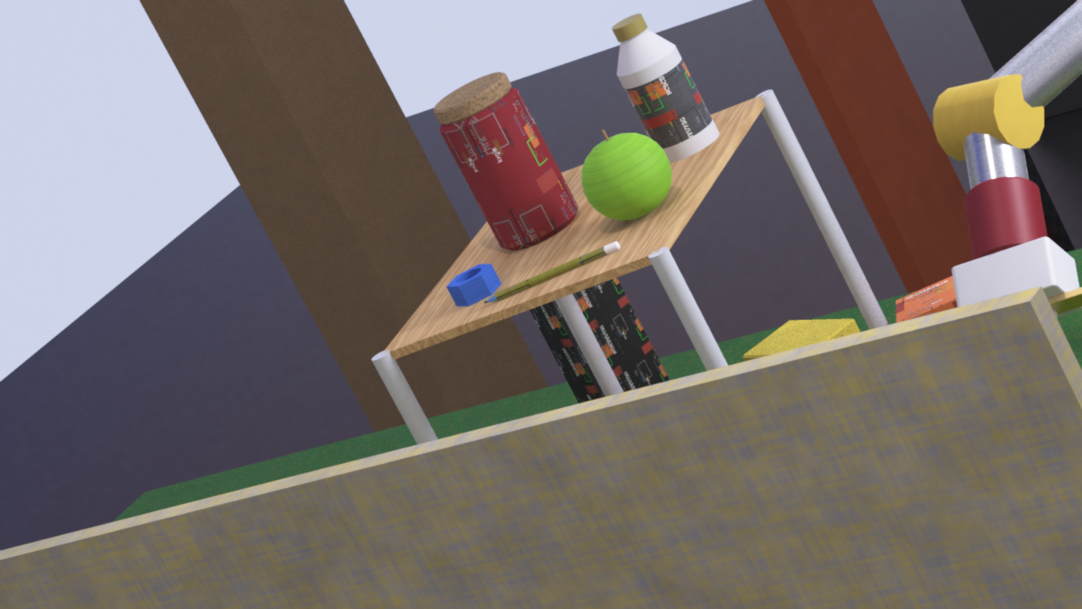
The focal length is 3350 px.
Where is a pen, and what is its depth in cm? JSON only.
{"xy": [554, 272], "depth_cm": 286.9}
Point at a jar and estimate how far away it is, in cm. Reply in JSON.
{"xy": [505, 161], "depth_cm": 297.5}
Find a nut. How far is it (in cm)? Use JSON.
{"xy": [474, 285], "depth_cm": 291.6}
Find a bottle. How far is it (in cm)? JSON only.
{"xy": [661, 90], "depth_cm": 301.1}
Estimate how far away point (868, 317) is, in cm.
316.0
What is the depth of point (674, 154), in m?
3.032
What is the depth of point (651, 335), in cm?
613.3
